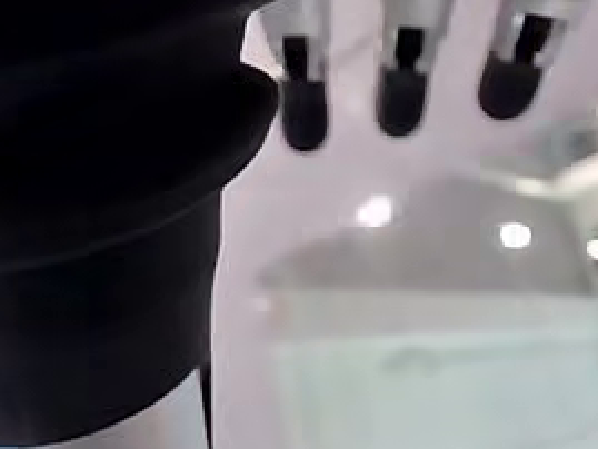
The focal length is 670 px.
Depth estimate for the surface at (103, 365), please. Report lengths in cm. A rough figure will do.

6 centimeters

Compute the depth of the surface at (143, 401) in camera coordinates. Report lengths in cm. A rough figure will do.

7 centimeters

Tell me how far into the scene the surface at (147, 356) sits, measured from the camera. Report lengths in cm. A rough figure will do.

7 centimeters

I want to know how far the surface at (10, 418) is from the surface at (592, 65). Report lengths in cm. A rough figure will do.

65 centimeters

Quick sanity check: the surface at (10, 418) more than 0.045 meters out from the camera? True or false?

true

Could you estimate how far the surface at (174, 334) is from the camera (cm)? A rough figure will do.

7 centimeters

